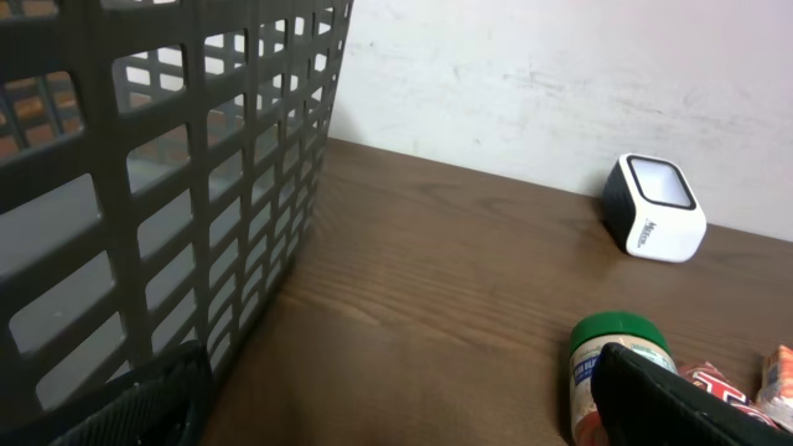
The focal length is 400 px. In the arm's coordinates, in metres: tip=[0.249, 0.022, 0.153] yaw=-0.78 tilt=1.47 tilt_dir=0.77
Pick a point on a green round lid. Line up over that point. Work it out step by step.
Green round lid: pixel (612, 322)
Spot straight below the gripper: below the image
Gap right in the image ≈ 0.170 m
Gap up in the image ≈ 0.138 m
Image right, in the arm's axes = (cos(yaw), sin(yaw)) = (cos(-0.78), sin(-0.78)) = (0.711, -0.703)
Image up, in the arm's axes = (-sin(yaw), cos(yaw)) = (0.703, 0.711)
Move = gap right × image right + gap up × image up = 0.170 × (0.711, -0.703) + 0.138 × (0.703, 0.711) = (0.218, -0.021) m
Goal = tip + move = (0.249, 0.022) + (0.218, -0.021) = (0.467, 0.001) m
Distance to move = √(0.218² + (-0.021)²) = 0.219 m
Lined up before moving (within 0.02 m)? 0.219 ≥ 0.02, so no
